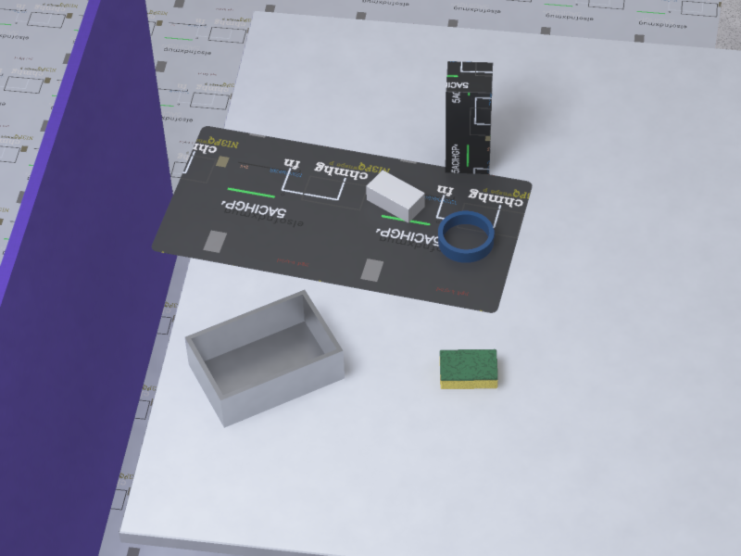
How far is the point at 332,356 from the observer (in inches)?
125.88

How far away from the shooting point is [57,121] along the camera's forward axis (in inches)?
130.66

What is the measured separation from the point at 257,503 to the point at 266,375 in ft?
0.772

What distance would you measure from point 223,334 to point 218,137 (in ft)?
1.550

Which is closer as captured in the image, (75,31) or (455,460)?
(455,460)

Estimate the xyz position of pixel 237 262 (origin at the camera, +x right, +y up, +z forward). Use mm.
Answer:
(-216, 25, 3409)

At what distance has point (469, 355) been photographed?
3.241 m

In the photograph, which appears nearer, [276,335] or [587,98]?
[276,335]

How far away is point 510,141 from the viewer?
356.9 centimetres

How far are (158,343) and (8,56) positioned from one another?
3.011 feet

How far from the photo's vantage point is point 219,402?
10.349 ft

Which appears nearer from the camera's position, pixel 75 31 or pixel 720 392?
pixel 720 392

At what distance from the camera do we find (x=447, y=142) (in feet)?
11.373

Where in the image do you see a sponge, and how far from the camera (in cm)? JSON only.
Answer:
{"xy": [469, 369], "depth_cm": 322.3}

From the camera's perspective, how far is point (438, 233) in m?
3.408

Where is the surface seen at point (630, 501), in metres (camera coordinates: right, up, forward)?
(0.384, -0.331, 3.095)

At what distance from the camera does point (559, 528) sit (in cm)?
306.8

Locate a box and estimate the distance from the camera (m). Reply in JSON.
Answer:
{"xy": [468, 117], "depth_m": 3.418}

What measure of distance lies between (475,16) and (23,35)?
1.031 meters
